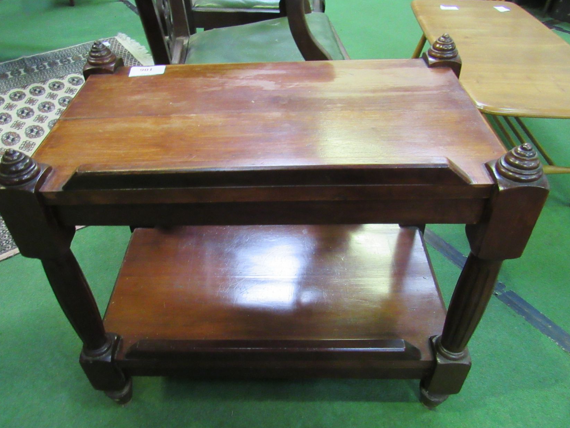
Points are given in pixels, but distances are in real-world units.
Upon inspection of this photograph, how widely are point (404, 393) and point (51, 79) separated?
210 centimetres

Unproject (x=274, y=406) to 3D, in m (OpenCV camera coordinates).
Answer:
(-0.02, 0.43, 0.95)

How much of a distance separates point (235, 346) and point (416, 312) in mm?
400

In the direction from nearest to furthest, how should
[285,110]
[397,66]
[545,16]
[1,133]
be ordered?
[285,110] → [397,66] → [1,133] → [545,16]

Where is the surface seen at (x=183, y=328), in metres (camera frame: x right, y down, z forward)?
(-0.22, 0.25, 0.91)

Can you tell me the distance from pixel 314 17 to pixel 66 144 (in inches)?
39.9

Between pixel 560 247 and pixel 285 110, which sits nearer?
pixel 285 110

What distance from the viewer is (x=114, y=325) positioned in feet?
3.01

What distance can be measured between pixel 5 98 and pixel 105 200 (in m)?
1.77

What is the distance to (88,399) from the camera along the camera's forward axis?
0.96 m

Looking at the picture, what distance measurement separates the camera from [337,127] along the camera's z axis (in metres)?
0.71

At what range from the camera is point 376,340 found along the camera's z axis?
845mm

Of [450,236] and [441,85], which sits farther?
[450,236]

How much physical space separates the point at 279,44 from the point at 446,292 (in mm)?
870

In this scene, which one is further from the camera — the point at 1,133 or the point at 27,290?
the point at 1,133

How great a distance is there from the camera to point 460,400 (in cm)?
97

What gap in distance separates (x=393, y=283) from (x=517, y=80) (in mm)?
845

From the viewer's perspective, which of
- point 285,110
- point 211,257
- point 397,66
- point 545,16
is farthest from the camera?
point 545,16

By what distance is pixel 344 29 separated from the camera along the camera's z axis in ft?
8.76

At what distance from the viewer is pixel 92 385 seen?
3.10 ft

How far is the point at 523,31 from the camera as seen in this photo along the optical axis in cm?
173

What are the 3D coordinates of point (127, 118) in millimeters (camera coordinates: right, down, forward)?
(-278, -167, 755)

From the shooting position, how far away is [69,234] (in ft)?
2.17
